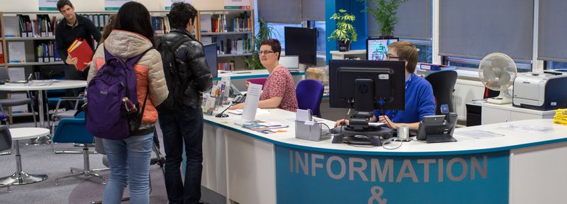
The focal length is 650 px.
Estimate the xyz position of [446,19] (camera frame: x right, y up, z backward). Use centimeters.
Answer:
(188, 95, -744)

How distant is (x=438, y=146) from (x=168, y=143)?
1801 mm

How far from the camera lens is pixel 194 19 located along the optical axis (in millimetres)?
4250

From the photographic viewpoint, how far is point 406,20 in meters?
8.18

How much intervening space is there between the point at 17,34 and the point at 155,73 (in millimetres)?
6033

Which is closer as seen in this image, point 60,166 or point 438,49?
point 60,166

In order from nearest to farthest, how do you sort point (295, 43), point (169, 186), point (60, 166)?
point (169, 186) < point (60, 166) < point (295, 43)

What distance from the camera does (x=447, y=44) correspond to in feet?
24.6

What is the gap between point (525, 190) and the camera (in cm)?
362

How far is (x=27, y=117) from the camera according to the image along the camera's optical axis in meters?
9.32

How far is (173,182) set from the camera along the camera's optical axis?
439 centimetres

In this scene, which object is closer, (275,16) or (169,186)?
(169,186)

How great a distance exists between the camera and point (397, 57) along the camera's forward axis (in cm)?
402

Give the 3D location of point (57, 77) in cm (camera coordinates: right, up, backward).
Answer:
(-318, 35, -912)

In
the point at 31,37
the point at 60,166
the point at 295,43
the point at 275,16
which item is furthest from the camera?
the point at 275,16

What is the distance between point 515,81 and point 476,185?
1.91 metres

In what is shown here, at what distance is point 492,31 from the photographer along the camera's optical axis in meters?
6.82

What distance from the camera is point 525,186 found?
362 cm

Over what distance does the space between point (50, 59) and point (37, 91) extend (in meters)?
1.09

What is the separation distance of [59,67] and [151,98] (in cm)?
602

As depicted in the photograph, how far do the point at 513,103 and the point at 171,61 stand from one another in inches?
111

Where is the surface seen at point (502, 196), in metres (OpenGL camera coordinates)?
(1.21, -0.52, -3.57)

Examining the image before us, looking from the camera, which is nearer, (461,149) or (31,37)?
(461,149)
